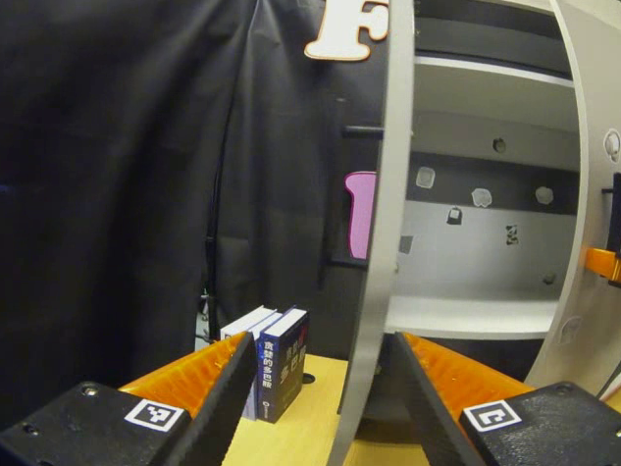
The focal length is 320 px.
**Question:** How much more depth does the spot at (x=337, y=1) have than the spot at (x=95, y=156)?
**Answer:** Roughly 8.5 inches

**Question:** What distance separates the white shelf at (x=469, y=317) from the camera?
**Answer:** Roughly 17.7 inches

**Question:** How far apart, point to point, are the white shelf at (x=469, y=317) and the spot at (x=424, y=60)?
**Answer:** Roughly 18.5 inches

**Question:** Check: the spot at (x=119, y=333) nearer than 10 inches to camera? Return a boolean.
**Answer:** False

**Question:** How much distance lies between the spot at (x=437, y=310) and the spot at (x=225, y=146), point to point?
**Answer:** Roughly 24.8 inches

**Question:** Which is the far one, the spot at (x=437, y=310) or the spot at (x=209, y=138)?
**Answer:** The spot at (x=209, y=138)

